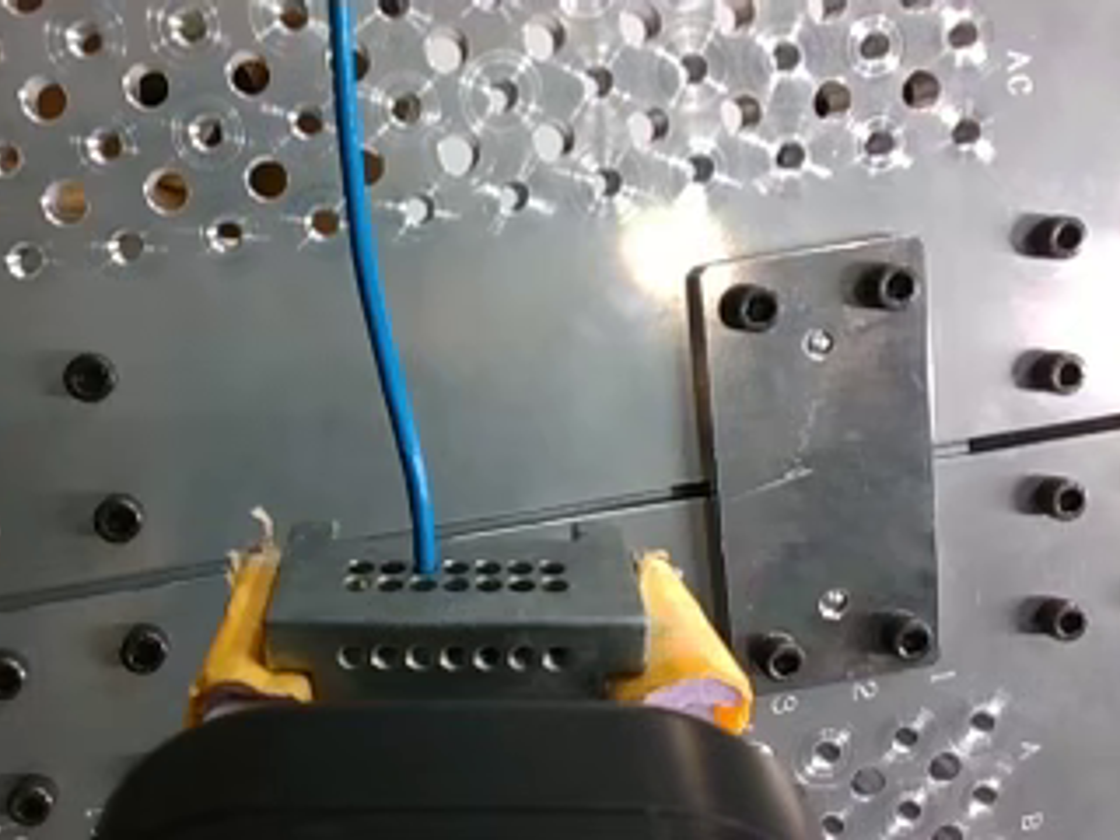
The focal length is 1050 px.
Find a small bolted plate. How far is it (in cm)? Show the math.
Position in the image: (817, 435)
Edge pixels: (803, 253), (846, 678)
Size in the image = sqrt((846 - 803)**2 + (678 - 253)**2) = 427 px
Actual size ~ 9.9 cm
Depth = focal length * actual size / size in the image = 1050 * 9.9 / 427 = 24.3 cm
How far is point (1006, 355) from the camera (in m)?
0.24
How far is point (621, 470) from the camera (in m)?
0.24
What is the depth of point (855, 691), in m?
0.25
